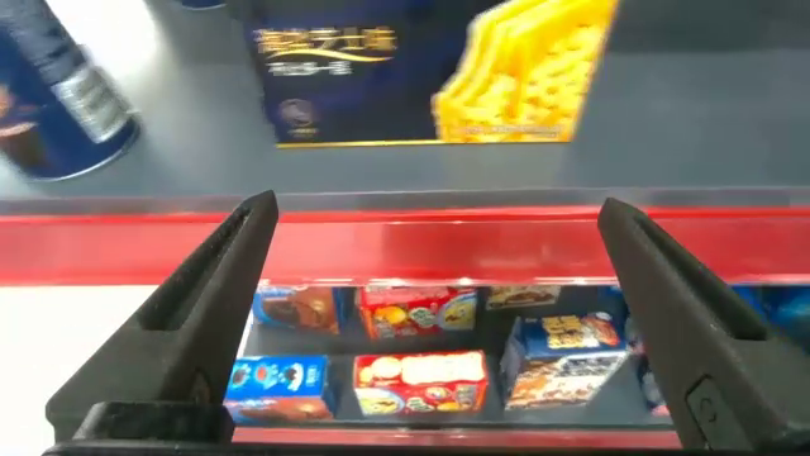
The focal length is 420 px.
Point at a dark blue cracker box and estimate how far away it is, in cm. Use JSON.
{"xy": [280, 388], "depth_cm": 45.7}
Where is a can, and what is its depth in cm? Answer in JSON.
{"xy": [68, 126], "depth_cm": 20.2}
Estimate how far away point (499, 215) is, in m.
0.20
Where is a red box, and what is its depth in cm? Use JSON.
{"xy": [418, 381], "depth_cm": 45.5}
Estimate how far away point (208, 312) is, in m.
0.08
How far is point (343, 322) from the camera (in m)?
0.58
